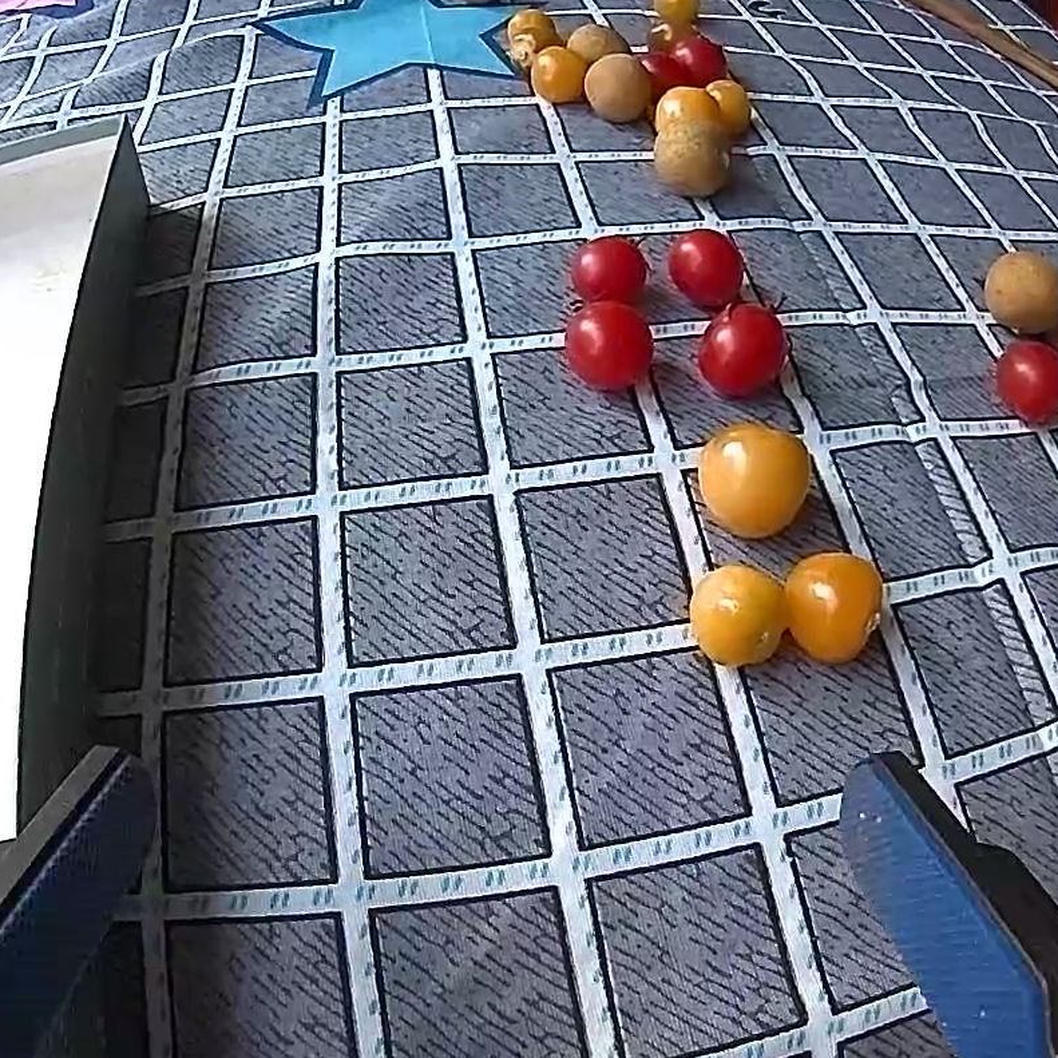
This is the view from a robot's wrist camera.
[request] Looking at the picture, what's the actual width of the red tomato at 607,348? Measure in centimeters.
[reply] 2.1 centimeters.
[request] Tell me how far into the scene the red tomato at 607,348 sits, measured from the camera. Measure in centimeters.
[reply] 19.2 centimeters.
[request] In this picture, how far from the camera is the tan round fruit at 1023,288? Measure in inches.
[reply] 8.0 inches.
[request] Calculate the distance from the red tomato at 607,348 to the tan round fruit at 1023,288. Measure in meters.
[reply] 0.135 meters.
